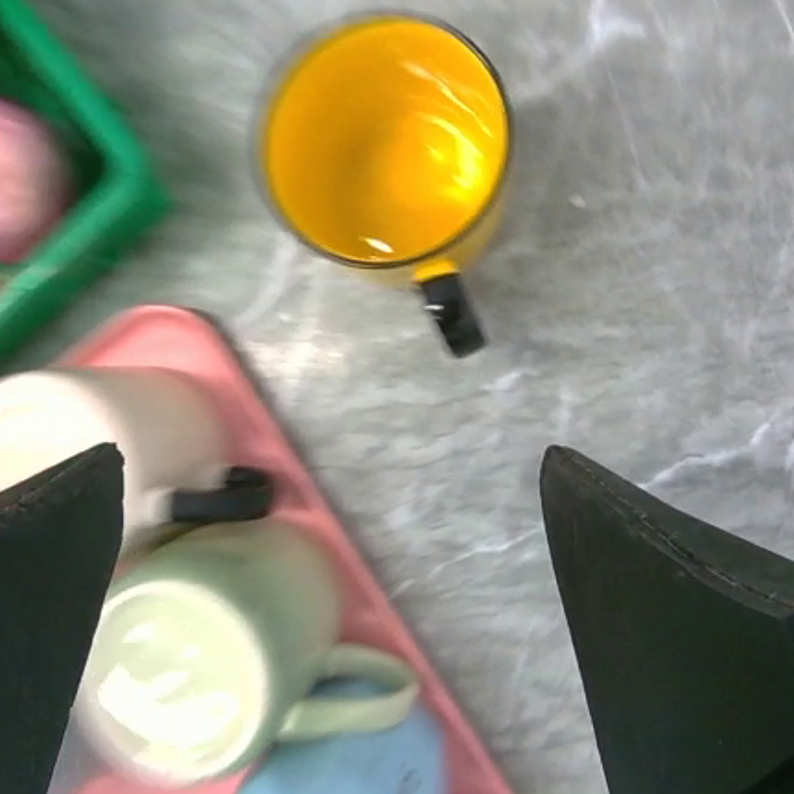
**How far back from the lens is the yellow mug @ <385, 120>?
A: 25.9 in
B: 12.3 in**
B: 12.3 in

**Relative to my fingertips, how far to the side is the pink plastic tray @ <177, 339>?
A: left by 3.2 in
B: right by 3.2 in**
A: left by 3.2 in

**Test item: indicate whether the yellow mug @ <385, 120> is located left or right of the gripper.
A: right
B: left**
A: right

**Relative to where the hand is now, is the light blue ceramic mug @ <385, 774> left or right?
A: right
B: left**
A: right

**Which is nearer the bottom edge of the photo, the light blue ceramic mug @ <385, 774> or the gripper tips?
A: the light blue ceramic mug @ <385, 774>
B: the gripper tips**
A: the light blue ceramic mug @ <385, 774>

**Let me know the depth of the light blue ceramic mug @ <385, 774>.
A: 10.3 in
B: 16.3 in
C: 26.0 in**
A: 10.3 in

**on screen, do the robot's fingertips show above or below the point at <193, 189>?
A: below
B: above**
A: below

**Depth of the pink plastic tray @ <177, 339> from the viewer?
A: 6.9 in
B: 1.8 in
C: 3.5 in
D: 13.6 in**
D: 13.6 in

